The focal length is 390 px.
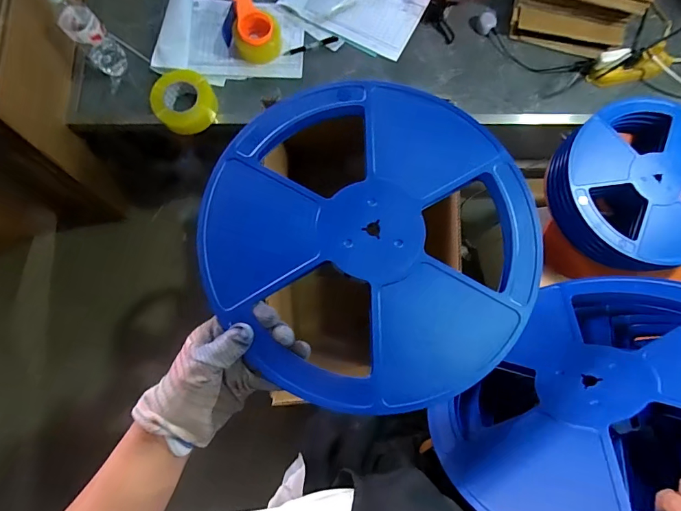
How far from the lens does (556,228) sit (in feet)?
2.64

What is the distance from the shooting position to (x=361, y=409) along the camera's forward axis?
34.0 centimetres

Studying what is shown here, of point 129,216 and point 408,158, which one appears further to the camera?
point 129,216

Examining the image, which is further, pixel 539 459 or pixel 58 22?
pixel 58 22

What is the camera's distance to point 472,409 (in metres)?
0.44

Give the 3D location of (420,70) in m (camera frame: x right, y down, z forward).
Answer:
(0.196, -0.451, 0.961)

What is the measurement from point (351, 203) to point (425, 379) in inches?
6.91

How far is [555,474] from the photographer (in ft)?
1.06

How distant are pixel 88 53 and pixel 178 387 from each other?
0.92 metres

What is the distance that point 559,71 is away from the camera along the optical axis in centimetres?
95.0

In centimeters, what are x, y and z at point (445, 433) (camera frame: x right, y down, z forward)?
(10.8, 18.3, 40.4)

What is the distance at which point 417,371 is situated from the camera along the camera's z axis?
0.35 meters

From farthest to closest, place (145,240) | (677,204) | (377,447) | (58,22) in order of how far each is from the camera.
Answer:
(145,240), (58,22), (677,204), (377,447)

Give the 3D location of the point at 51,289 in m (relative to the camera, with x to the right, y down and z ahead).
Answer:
(-0.974, 0.116, 1.353)

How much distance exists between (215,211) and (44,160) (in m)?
0.88

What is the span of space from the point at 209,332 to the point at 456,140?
11.99 inches

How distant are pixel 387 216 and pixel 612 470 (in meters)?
0.28

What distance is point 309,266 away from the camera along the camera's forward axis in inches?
14.36

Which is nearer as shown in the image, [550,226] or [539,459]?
[539,459]

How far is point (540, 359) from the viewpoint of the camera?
42.6cm

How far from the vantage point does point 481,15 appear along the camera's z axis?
95.6cm

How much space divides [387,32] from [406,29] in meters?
0.05

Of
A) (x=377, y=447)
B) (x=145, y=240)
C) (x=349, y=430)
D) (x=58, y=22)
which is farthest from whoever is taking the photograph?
(x=145, y=240)
